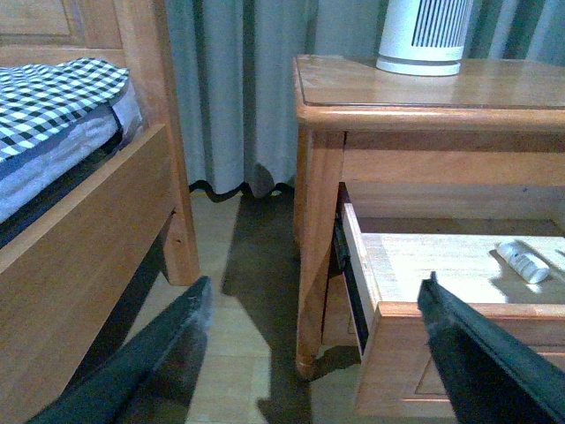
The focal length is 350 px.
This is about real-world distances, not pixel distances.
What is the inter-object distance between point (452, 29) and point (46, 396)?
0.647 meters

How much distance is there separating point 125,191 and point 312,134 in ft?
0.860

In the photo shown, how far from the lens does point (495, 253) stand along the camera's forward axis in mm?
452

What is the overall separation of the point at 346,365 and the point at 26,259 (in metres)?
0.536

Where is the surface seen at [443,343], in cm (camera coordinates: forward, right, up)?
(8.8, 4.1, -3.2)

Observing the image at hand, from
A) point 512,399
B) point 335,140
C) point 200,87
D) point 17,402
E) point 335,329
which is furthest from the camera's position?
point 200,87

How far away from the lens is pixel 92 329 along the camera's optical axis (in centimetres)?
39.4

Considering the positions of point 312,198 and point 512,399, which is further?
point 312,198

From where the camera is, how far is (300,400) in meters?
0.584

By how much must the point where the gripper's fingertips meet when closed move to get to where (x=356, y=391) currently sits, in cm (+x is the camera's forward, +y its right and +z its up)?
(18.4, 5.1, -12.1)

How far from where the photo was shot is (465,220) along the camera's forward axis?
20.25 inches

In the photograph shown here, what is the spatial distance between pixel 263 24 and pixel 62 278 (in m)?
0.794

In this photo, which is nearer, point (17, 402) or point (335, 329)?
point (17, 402)

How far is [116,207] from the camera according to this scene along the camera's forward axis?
0.446 metres

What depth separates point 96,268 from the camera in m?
0.401

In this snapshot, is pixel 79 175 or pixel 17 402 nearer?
pixel 17 402

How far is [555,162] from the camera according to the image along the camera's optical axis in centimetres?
38.1

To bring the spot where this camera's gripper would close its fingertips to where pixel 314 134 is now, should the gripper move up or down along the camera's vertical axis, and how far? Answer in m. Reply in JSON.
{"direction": "up", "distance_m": 0.109}

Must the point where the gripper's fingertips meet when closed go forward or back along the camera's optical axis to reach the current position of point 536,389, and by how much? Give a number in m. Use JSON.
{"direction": "back", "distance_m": 0.039}

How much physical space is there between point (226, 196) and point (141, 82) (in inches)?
26.38

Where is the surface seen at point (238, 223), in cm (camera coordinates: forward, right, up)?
(107.6, -13.2, -2.1)

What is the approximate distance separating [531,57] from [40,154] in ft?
3.375

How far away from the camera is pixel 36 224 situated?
12.63 inches

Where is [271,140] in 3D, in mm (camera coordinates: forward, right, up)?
(1070, -33, 234)

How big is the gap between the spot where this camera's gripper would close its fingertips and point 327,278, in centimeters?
41.7

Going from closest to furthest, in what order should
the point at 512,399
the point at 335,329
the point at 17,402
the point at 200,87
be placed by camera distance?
the point at 512,399 < the point at 17,402 < the point at 335,329 < the point at 200,87

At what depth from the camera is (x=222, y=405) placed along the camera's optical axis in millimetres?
576
